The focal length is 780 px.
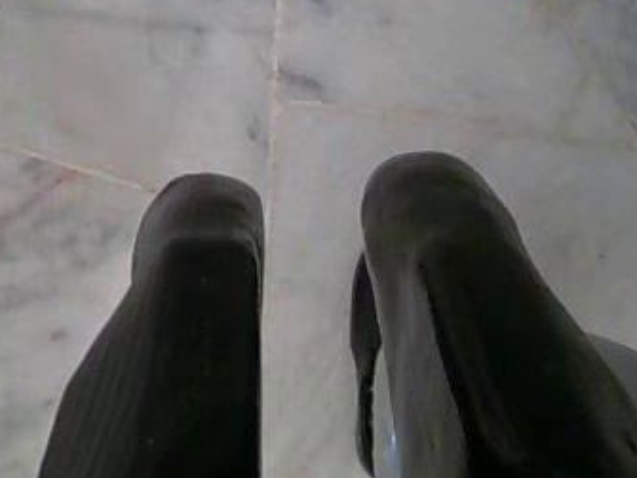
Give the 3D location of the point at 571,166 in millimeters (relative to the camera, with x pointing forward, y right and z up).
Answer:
(621, 199, 58)

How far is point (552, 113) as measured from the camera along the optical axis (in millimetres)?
618

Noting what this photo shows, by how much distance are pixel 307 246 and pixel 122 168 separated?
170 mm

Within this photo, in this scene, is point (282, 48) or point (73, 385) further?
point (282, 48)

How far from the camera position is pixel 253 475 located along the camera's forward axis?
65 millimetres

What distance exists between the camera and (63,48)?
0.640 metres

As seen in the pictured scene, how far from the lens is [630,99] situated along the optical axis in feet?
2.014

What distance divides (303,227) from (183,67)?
168mm

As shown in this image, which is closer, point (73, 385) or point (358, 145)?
point (73, 385)

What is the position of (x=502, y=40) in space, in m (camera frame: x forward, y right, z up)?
(0.614, 0.147, 0.159)

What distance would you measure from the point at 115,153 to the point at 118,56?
0.083 m

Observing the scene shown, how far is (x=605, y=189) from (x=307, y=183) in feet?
0.774

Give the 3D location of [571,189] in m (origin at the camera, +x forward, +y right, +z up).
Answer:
(0.623, 0.199, 0.040)

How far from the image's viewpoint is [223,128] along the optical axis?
635 millimetres

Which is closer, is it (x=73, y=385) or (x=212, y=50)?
(x=73, y=385)

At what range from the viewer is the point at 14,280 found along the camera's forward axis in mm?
659

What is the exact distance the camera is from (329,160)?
2.070 ft

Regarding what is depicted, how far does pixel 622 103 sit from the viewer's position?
615 millimetres

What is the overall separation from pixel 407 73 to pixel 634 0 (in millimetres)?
185

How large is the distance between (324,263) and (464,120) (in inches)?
6.38

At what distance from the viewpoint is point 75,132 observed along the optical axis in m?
0.645
